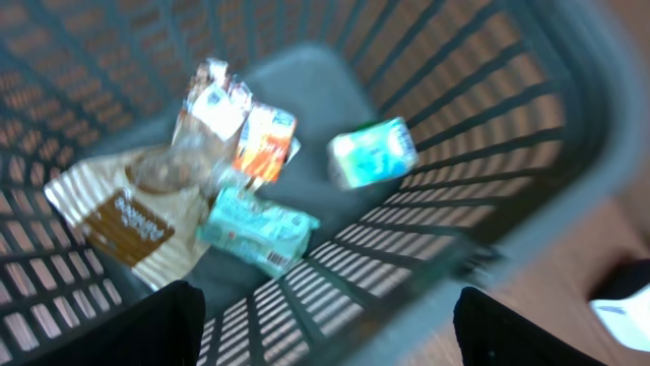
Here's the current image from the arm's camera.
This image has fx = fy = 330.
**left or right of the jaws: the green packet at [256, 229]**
Left.

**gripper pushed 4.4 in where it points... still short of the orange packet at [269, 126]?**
Yes

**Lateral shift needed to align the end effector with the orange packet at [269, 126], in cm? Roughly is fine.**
Something like 6 cm to the left.

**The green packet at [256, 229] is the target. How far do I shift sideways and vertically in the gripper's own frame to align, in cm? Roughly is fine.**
Shift 7 cm to the left and 12 cm down.

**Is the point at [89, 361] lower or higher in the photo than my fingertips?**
The point at [89, 361] is lower in the photo.

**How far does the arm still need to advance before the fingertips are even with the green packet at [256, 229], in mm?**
218 mm or so.

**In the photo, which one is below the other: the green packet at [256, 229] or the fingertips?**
In the photo, the fingertips are below the green packet at [256, 229].

